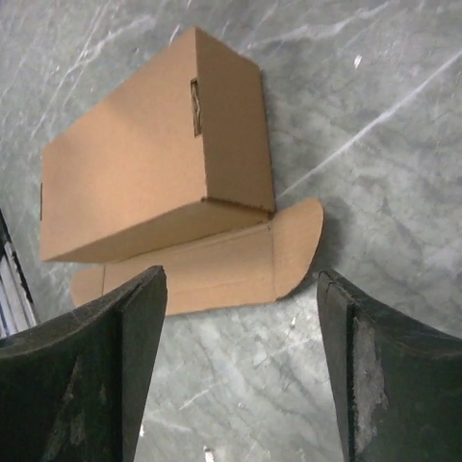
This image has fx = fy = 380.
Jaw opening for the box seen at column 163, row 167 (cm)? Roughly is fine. About 10 cm.
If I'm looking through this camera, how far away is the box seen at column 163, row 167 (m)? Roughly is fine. About 0.19 m.
